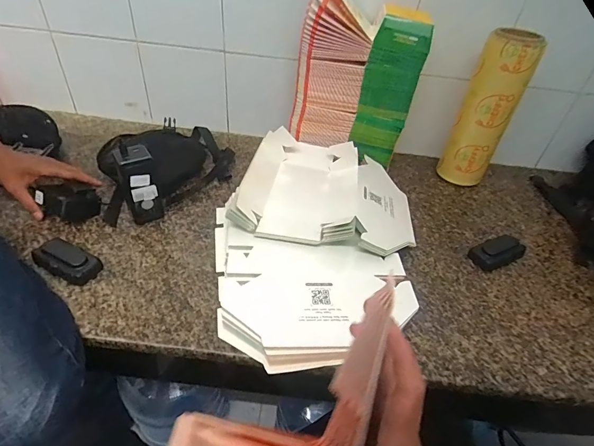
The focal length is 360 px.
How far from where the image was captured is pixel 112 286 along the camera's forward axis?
1.799ft

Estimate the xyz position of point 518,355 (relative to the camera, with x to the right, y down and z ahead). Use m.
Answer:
(0.319, 0.192, 0.518)

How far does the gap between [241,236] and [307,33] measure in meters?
0.423

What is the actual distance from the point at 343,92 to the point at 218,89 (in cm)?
32.3

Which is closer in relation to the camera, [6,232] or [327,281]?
[327,281]

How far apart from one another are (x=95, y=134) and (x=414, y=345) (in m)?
0.851

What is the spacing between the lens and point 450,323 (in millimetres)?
548

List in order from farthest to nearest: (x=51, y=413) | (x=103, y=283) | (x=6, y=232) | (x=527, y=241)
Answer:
(x=527, y=241), (x=6, y=232), (x=103, y=283), (x=51, y=413)

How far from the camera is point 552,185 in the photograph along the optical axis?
0.914 m

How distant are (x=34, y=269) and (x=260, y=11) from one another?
64.5cm

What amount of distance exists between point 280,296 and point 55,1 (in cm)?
83.3

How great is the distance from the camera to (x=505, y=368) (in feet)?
1.638

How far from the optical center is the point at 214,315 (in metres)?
0.523

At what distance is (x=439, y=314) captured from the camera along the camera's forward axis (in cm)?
55.9

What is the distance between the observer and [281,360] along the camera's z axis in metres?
0.464

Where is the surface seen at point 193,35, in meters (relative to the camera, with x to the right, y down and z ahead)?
(-0.234, -0.425, 0.811)

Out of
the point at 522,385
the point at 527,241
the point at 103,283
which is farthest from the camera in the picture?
the point at 527,241

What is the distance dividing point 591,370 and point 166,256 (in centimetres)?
66.5

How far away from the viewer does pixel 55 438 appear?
422 millimetres

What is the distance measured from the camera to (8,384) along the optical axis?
0.389 m

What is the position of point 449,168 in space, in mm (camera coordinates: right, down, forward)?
(370, -131, 868)

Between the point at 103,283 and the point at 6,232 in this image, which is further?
the point at 6,232

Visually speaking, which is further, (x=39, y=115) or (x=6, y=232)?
(x=39, y=115)
